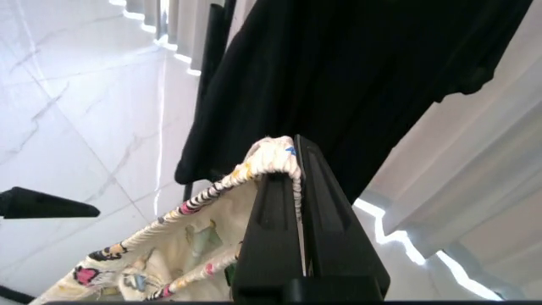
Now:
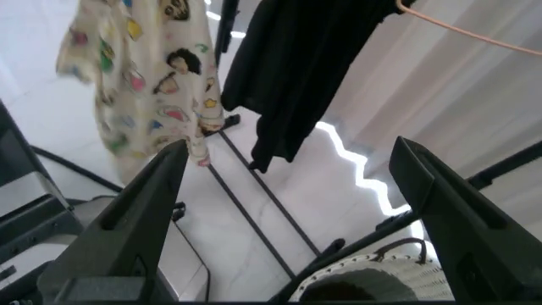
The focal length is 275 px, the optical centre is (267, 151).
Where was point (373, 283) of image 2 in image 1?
out of view
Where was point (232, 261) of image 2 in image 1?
out of view
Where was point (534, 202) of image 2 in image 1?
out of view
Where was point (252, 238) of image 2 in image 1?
out of view
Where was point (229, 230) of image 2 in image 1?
out of view
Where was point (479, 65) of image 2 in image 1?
[500, 114]
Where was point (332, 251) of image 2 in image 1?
out of view
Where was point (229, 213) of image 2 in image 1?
out of view
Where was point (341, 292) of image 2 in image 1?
out of view
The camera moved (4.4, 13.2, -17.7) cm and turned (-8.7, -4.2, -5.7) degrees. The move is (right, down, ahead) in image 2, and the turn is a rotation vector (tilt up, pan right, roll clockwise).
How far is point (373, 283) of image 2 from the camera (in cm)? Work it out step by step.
Same point in image 1: out of view, so can't triangulate
Depth ≈ 83.4 cm
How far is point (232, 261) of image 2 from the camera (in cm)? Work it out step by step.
Same point in image 1: out of view, so can't triangulate
Depth ≈ 96.0 cm
